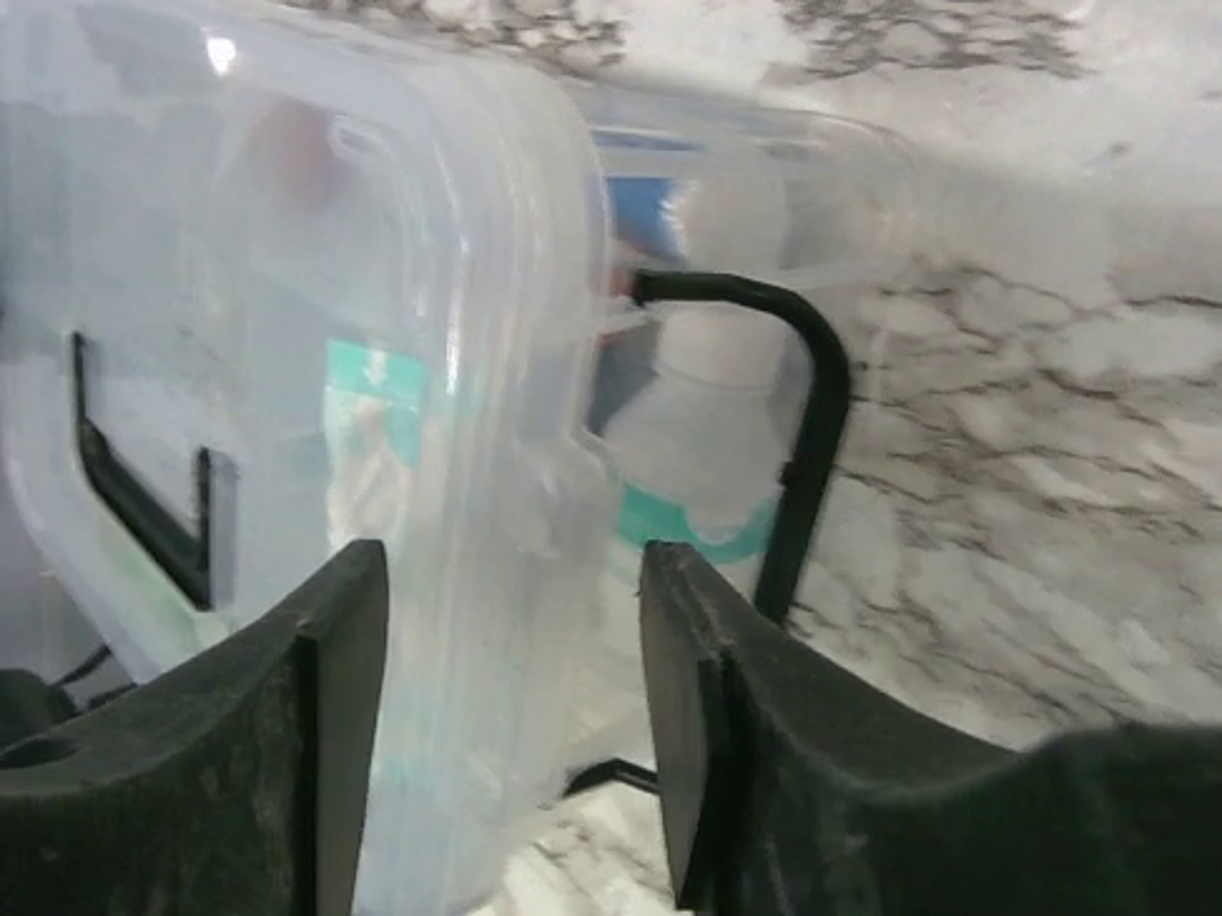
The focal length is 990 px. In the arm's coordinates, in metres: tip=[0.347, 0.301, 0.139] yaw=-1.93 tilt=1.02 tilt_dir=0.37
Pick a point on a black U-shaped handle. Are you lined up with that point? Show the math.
Black U-shaped handle: pixel (151, 525)
Where the gripper would land if lowered straight down: (516, 557)
Offset right in the picture ~ -0.112 m
Offset up in the picture ~ -0.017 m (measured parallel to the ground, though from here the point appears above the landing spot)
Picture right, in the arm's axes = (cos(yaw), sin(yaw)) = (cos(-1.93), sin(-1.93)) = (-0.352, -0.936)
Picture up, in the arm's axes = (-sin(yaw), cos(yaw)) = (0.936, -0.352)
Move = offset right * picture right + offset up * picture up = -0.112 * (-0.352, -0.936) + (-0.017) * (0.936, -0.352) = (0.024, 0.111) m
New position = tip + move = (0.347, 0.301) + (0.024, 0.111) = (0.371, 0.412) m
Distance to move = sqrt(0.024**2 + 0.111**2) = 0.114 m
Lined up (within 0.02 m)? 0.114 >= 0.02, so no
